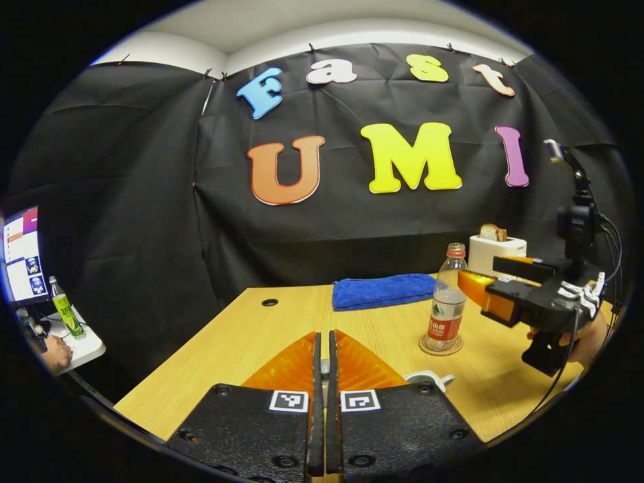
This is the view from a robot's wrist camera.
The camera is separated from the table seen at (235, 342) by 39.6 cm.
Weighing the round coaster seen at (441, 353) against point (160, 139) for camera distance, the nearer is the round coaster seen at (441, 353).
In this image, the depth of point (318, 178) is roughly 71.6 cm.
Of point (445, 325) and point (236, 336), the camera is closer to point (445, 325).
The depth of point (206, 205) is 78.0 cm.
